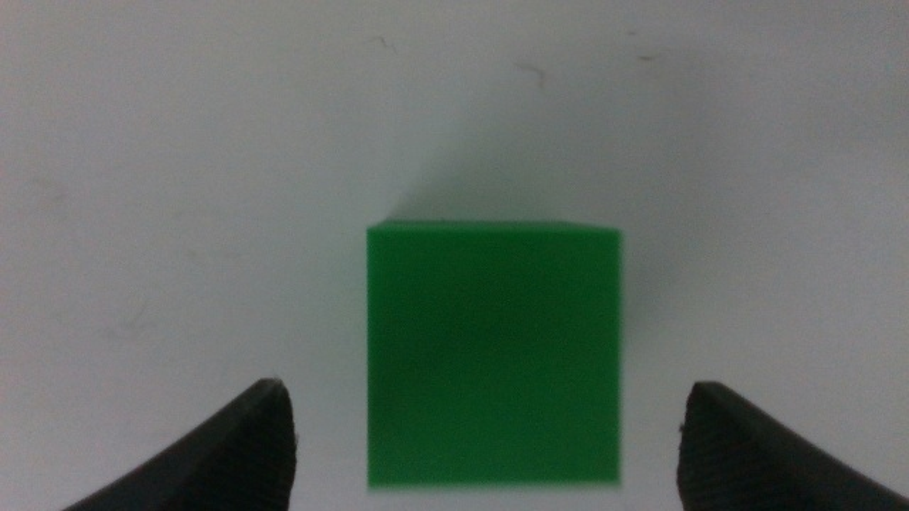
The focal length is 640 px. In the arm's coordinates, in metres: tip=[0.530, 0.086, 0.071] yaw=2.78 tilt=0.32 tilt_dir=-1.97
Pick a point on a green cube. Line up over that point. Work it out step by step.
Green cube: pixel (494, 352)
Where the gripper would land: (485, 401)
Error right in the picture: about 0.002 m
Error up in the picture: about 0.011 m
Picture right, in the arm's axes = (cos(yaw), sin(yaw)) = (cos(2.78), sin(2.78)) = (-0.935, 0.354)
Picture up, in the arm's axes = (-sin(yaw), cos(yaw)) = (-0.354, -0.935)
Move = error right * picture right + error up * picture up = 0.002 * (-0.935, 0.354) + 0.011 * (-0.354, -0.935) = (-0.006, -0.010) m
Target = tip + move = (0.530, 0.086) + (-0.006, -0.010) = (0.524, 0.076) m
Distance to move = sqrt((-0.006)^2 + (-0.010)^2) = 0.012 m
Lined up already (within 0.02 m)? 0.012 < 0.02, so yes
